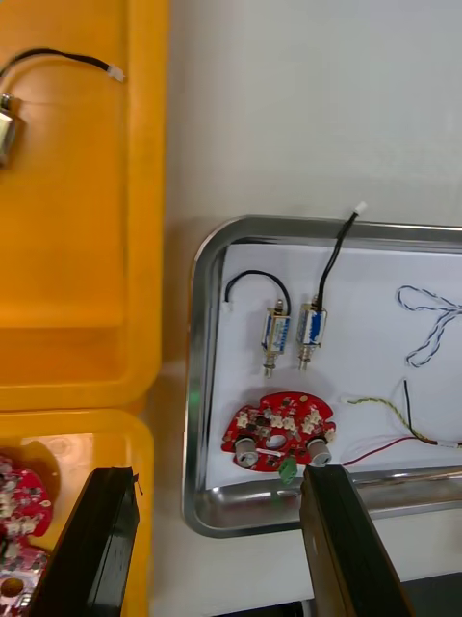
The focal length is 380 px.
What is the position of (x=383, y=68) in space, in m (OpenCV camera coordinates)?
(0.105, -0.150, 0.244)

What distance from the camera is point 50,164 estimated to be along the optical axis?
22.0cm

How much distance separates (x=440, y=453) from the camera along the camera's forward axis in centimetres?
36.4

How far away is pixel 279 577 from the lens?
0.375m

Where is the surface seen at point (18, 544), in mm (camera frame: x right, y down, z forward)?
(-155, 186, 284)

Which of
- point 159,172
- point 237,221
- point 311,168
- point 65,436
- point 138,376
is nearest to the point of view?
point 159,172

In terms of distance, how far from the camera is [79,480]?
0.952ft

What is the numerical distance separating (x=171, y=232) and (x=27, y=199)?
88mm

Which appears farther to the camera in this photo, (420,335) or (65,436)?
(420,335)

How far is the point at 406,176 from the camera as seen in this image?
27.0 centimetres

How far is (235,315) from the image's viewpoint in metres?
0.274

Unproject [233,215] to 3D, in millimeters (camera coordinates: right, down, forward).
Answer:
(8, -56, 253)

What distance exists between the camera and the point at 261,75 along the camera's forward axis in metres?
0.230

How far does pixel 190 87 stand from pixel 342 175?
0.380 ft

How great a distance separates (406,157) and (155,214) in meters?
0.194

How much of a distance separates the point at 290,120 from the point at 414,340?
203 millimetres

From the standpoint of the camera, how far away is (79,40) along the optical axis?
0.205 metres

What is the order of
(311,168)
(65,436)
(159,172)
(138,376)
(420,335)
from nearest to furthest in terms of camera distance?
(159,172) → (138,376) → (311,168) → (65,436) → (420,335)

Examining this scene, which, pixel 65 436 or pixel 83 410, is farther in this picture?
pixel 65 436

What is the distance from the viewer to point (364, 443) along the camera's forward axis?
34.0cm

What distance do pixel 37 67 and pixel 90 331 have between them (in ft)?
0.512

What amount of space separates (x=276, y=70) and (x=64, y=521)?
36.2cm

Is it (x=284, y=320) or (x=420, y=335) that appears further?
(x=420, y=335)
